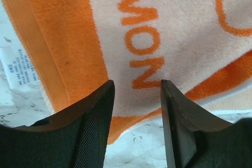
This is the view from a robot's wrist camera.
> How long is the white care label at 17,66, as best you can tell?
approx. 3.3 cm
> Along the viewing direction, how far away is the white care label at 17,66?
approx. 15.3 cm
